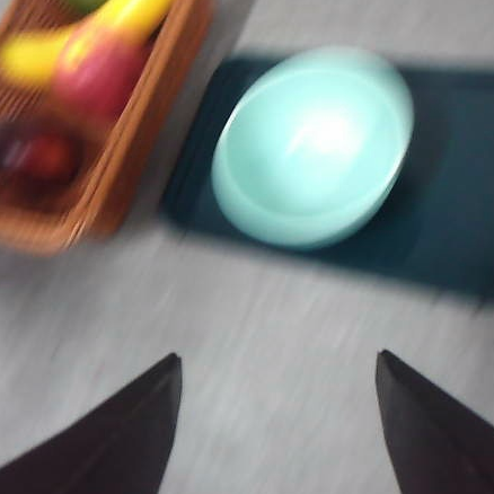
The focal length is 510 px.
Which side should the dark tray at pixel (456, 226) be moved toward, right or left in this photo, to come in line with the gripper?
Left
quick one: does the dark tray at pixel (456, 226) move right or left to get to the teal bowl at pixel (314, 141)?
Left
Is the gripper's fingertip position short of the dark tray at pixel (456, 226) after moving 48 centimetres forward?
No
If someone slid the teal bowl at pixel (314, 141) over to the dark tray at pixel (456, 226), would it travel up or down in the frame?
Down
